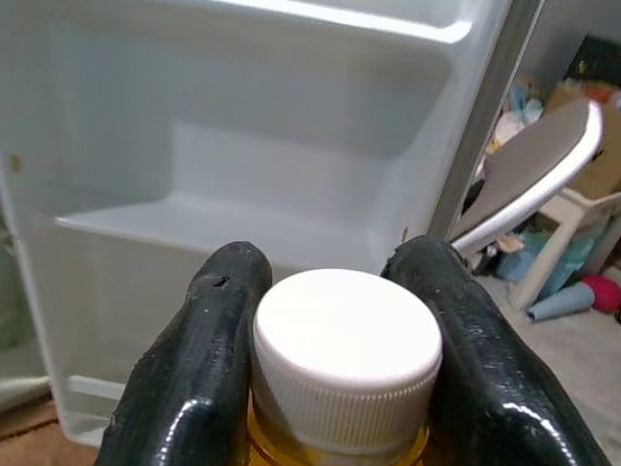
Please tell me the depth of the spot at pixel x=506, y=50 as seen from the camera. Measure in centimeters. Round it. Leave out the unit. 30
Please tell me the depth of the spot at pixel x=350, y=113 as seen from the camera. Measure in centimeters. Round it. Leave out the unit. 39
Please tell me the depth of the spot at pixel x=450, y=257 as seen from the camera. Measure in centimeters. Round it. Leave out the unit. 9
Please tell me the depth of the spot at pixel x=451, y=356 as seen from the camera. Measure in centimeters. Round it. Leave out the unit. 7
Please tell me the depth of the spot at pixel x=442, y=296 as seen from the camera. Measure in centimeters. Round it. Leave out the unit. 7
